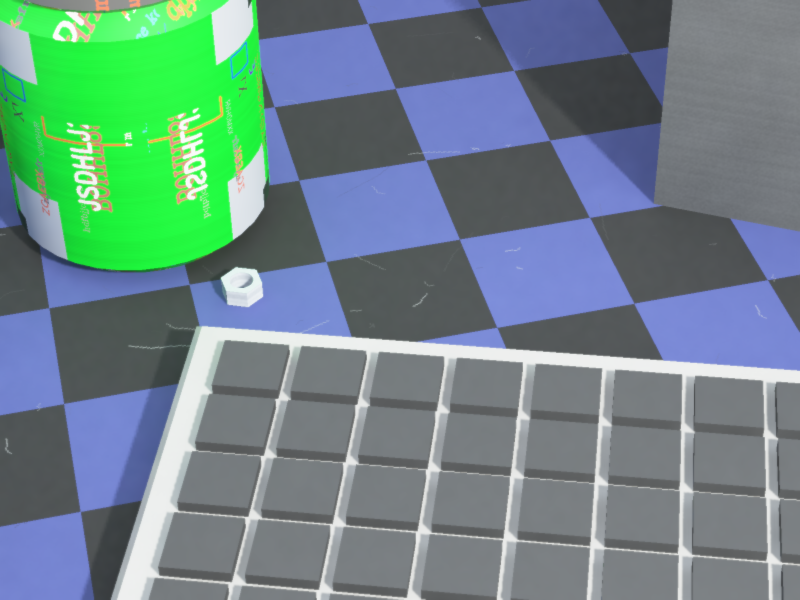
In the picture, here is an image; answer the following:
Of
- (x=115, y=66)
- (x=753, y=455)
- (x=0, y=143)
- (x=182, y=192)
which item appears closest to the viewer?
(x=753, y=455)

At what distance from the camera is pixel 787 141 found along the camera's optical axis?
49.3 cm

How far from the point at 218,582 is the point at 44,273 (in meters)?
0.134

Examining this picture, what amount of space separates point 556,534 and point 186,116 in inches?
5.68

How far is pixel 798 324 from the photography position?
48.2 cm

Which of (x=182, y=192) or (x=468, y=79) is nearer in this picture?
(x=182, y=192)

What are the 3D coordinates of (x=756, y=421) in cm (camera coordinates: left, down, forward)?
(-8.3, 2.8, 43.2)

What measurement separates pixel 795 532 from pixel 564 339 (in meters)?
0.095

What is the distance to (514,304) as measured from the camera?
0.490 m

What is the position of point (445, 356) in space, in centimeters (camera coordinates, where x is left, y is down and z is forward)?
(-1.1, 1.4, 45.5)

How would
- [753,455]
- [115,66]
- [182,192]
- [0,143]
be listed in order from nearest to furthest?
[753,455], [115,66], [182,192], [0,143]

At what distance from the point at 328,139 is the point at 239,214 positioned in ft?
0.187

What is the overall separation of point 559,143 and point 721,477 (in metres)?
0.153

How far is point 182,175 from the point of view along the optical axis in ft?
1.568

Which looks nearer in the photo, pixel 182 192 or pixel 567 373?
pixel 567 373

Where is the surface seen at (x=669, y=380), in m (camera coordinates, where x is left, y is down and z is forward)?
(-0.064, 0.019, 0.443)

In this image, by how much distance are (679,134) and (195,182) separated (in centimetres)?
13.1

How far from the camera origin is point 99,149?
468 mm

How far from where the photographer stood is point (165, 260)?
493mm

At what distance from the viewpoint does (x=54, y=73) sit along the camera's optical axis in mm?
455

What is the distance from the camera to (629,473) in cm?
42.0

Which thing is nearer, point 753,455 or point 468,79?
point 753,455

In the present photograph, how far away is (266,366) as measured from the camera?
0.448 m
